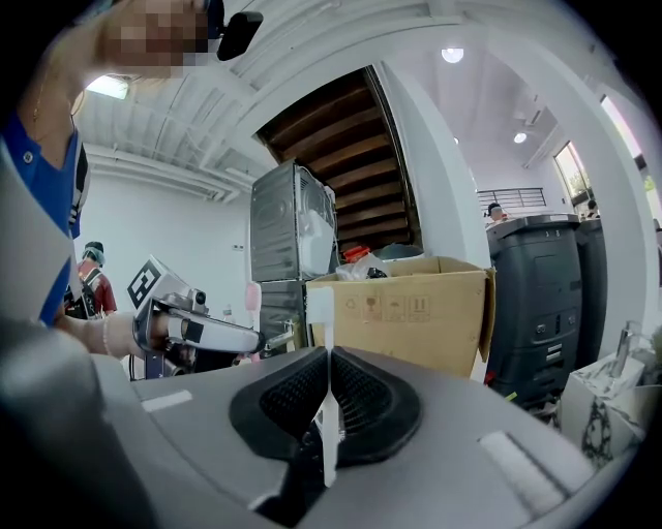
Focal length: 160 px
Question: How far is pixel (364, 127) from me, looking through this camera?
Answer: 120.6 cm.

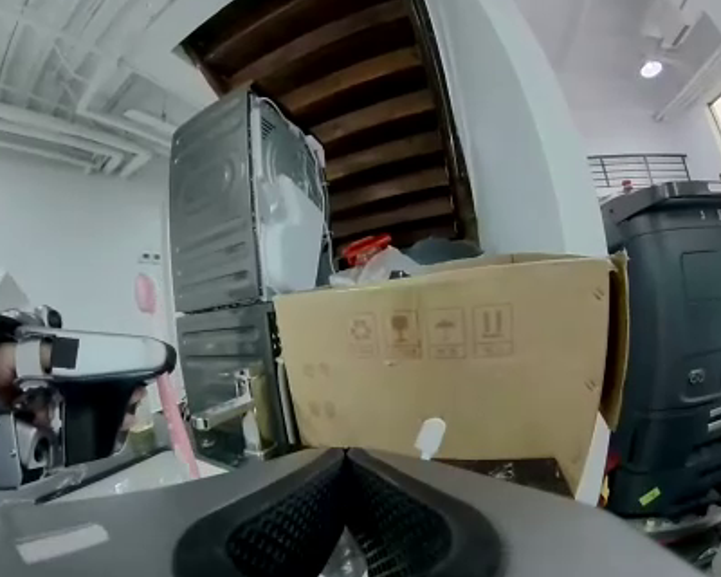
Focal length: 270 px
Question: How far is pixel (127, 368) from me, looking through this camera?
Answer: 13.8 cm.

